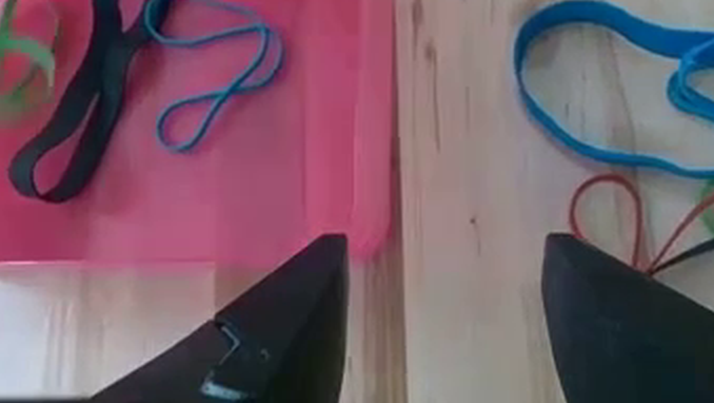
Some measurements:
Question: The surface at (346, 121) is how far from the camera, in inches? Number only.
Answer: 12.3

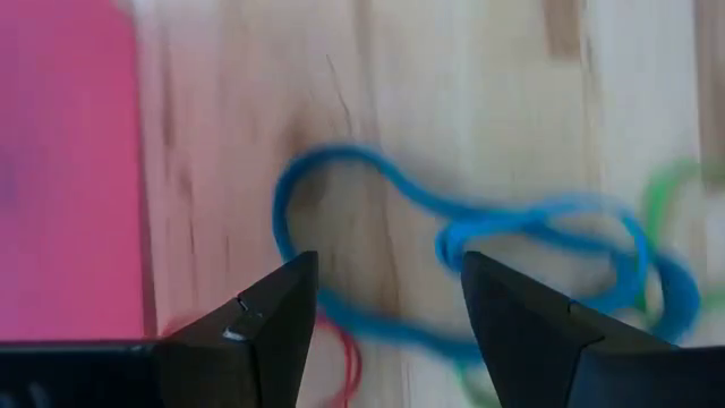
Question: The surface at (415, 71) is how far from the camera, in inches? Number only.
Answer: 5.7

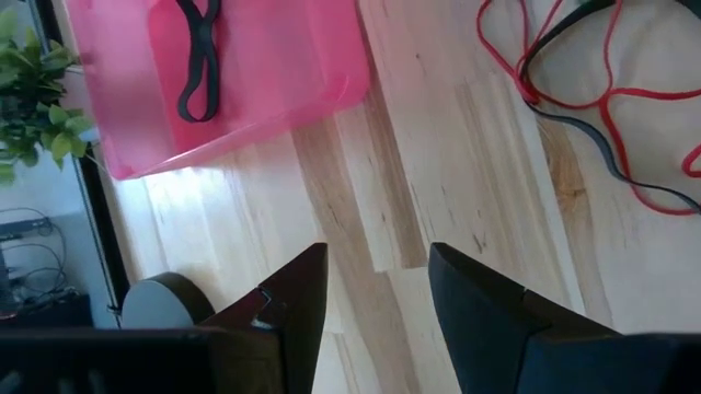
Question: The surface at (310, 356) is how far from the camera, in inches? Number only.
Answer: 3.2

